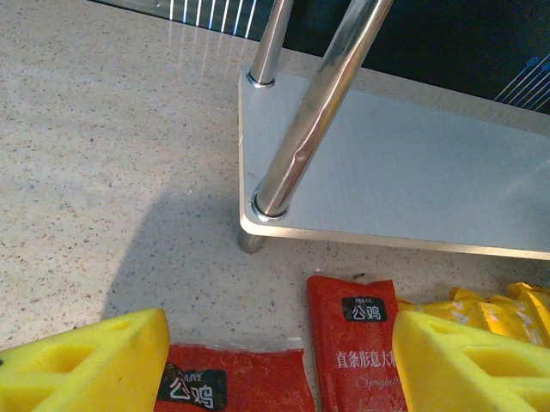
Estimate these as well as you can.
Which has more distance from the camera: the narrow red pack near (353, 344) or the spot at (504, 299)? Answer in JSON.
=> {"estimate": "spot at (504, 299)"}
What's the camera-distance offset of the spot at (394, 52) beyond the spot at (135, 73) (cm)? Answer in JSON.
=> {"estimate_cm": 16.1}
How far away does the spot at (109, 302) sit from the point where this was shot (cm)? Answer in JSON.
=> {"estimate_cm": 25.0}
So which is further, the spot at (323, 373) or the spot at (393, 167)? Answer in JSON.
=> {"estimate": "spot at (393, 167)"}
